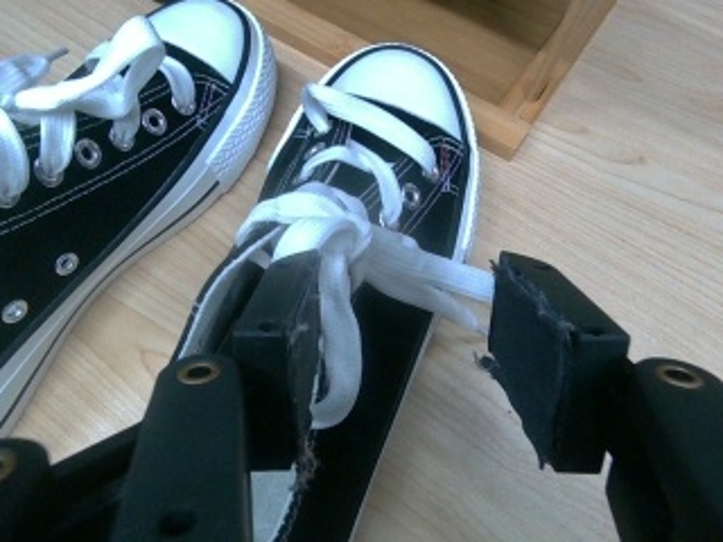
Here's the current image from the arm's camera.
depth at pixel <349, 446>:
16 cm
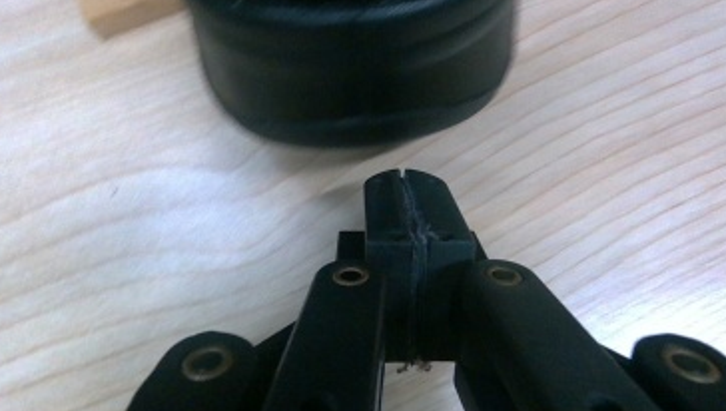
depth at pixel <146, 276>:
12 cm
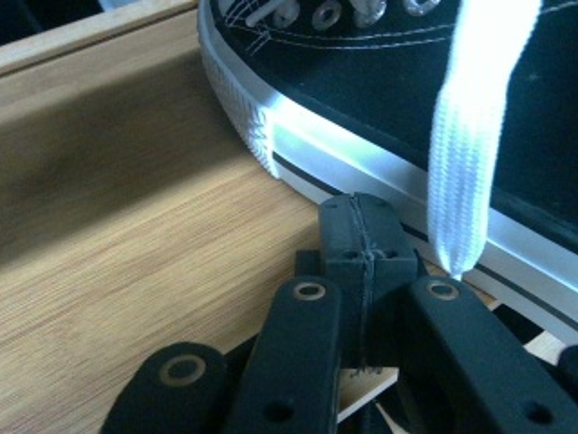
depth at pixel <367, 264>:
7 cm
